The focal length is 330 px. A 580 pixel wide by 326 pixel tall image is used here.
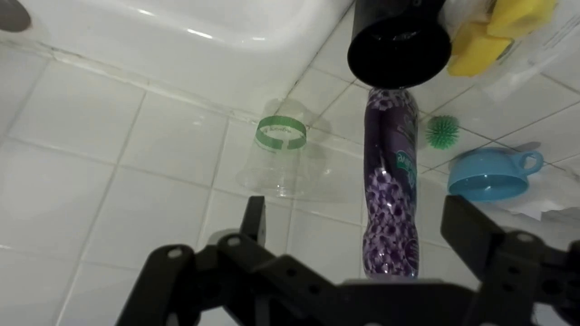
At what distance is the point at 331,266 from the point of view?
44.2cm

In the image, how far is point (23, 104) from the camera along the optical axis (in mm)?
360

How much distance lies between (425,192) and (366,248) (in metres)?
0.290

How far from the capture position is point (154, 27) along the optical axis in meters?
0.334

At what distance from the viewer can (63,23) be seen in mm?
344

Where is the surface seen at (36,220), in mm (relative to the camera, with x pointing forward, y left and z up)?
(332, 256, -55)

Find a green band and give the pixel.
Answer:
[277,144]

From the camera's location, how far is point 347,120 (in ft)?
1.436

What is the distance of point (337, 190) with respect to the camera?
0.486 metres

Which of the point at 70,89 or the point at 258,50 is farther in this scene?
the point at 70,89

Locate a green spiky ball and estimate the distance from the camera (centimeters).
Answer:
(442,132), 40.0 centimeters

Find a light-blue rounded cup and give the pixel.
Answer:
(489, 174)

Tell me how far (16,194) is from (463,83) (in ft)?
1.541

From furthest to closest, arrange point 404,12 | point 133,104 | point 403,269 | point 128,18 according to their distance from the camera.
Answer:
point 133,104 > point 128,18 > point 403,269 > point 404,12

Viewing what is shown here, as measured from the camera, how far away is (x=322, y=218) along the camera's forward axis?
0.461 meters

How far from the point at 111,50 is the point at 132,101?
6.1 cm

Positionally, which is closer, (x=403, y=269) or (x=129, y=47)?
(x=403, y=269)

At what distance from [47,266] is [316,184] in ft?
1.053

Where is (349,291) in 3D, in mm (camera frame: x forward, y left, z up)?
(83, -14, -31)

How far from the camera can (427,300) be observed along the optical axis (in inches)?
3.48
